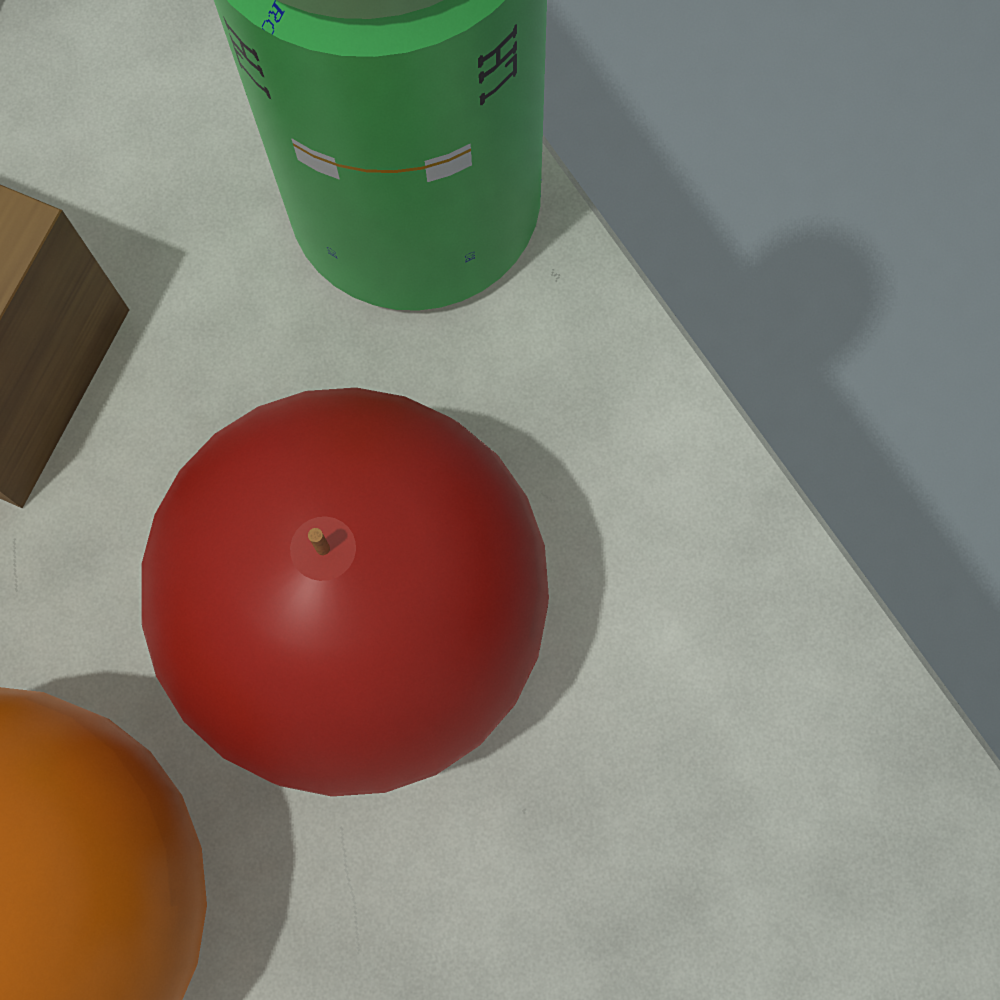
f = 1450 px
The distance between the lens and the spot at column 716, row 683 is 325 mm.
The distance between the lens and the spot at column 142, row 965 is 256 mm.
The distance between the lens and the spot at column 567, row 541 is 334 mm.
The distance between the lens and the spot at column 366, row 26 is 236 mm.
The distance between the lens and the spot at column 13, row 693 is 277 mm.
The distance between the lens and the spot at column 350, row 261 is 322 mm.
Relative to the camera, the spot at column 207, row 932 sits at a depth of 313 mm.
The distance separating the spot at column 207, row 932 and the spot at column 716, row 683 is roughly 124 mm.
